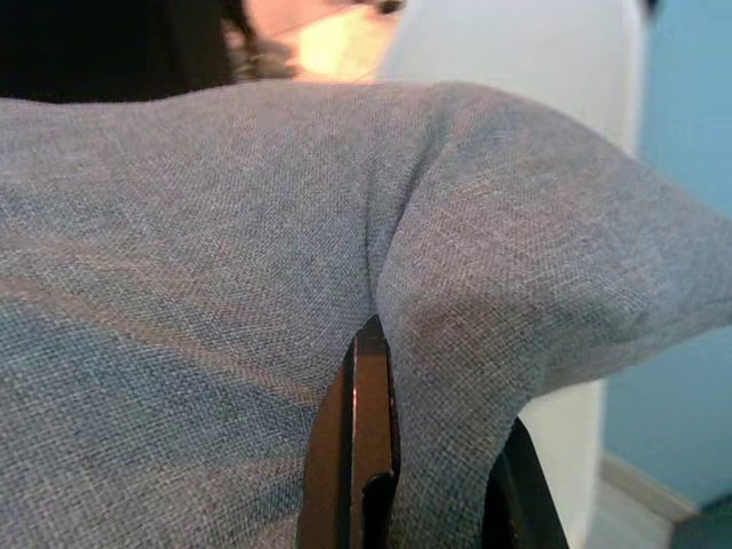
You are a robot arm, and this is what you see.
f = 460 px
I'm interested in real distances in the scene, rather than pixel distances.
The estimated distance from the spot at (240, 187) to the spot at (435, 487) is 85 millimetres.
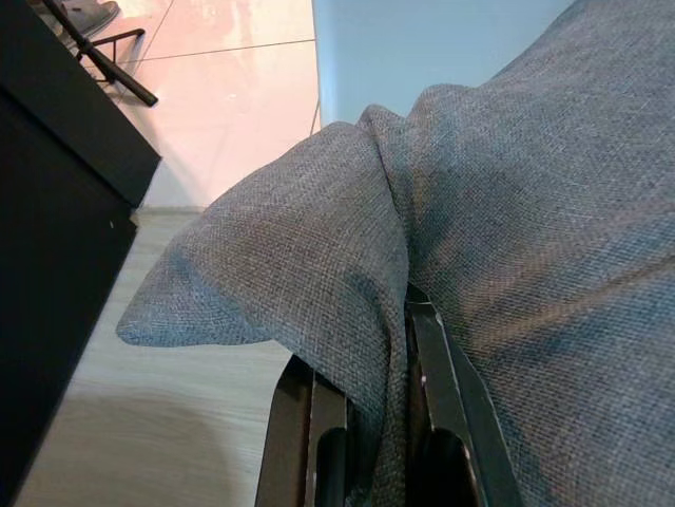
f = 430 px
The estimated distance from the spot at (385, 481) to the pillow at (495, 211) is 65 millimetres.
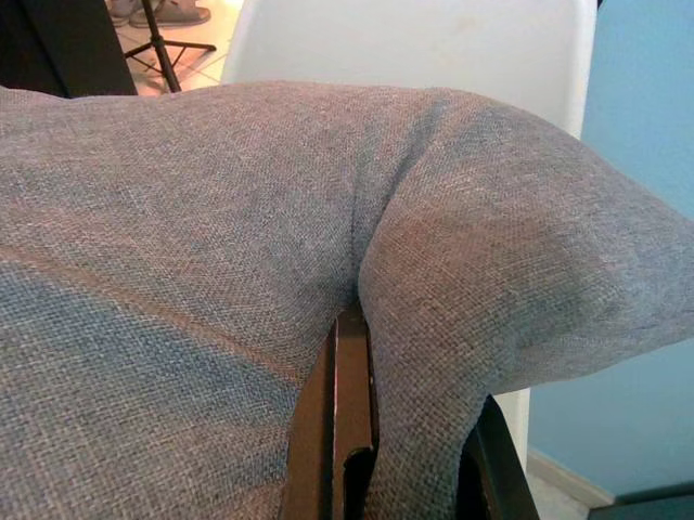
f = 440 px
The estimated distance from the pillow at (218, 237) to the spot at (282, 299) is 21 millimetres.
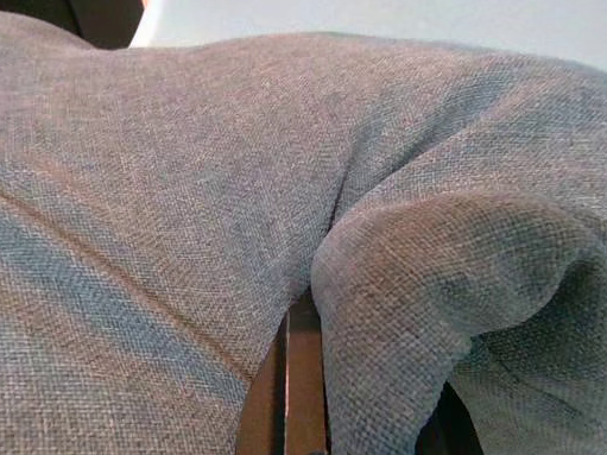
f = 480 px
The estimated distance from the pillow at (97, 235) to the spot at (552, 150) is 94 millimetres.
